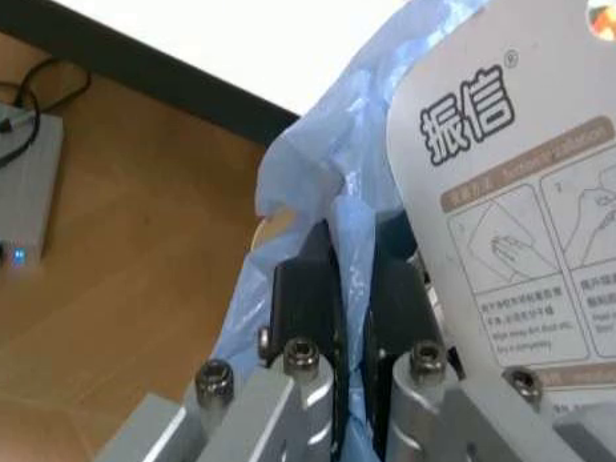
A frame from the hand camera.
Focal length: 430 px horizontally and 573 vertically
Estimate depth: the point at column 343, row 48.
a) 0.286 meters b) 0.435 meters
a
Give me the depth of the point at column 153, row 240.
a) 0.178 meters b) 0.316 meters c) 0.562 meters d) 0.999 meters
d
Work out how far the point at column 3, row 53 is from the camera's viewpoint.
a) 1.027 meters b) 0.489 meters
a
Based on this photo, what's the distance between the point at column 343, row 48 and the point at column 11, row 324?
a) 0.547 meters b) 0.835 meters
b
